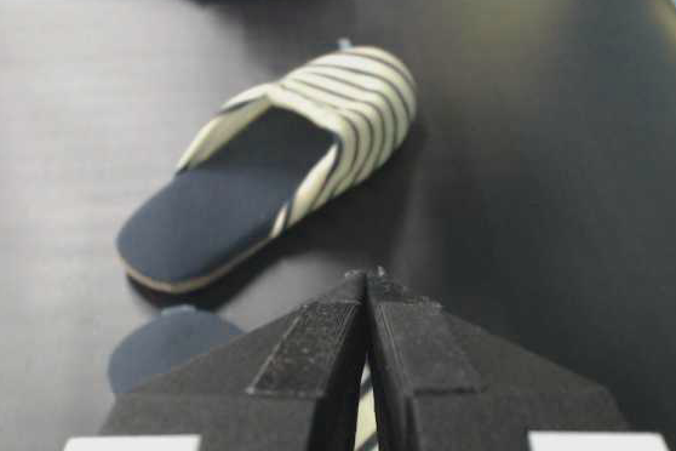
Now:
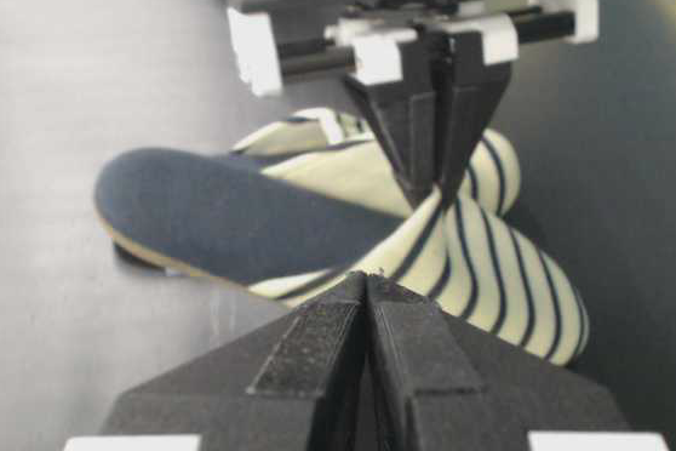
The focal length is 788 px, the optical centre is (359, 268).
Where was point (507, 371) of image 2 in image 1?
on the gripper
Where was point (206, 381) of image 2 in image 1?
on the gripper
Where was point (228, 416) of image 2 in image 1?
on the gripper
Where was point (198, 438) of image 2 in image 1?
on the gripper
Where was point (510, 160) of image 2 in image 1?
hidden
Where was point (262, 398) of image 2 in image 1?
on the gripper
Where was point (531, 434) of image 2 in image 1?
on the gripper
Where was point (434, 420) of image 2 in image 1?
on the gripper
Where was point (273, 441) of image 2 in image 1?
on the gripper
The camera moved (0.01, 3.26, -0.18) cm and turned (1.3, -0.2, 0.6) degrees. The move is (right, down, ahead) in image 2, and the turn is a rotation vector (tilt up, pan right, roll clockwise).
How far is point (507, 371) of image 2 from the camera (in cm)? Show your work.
In image 1: it moves with the camera, so can't triangulate
Estimated depth ≈ 7.5 cm
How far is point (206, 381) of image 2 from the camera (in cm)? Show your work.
In image 1: it moves with the camera, so can't triangulate
Estimated depth ≈ 7.4 cm
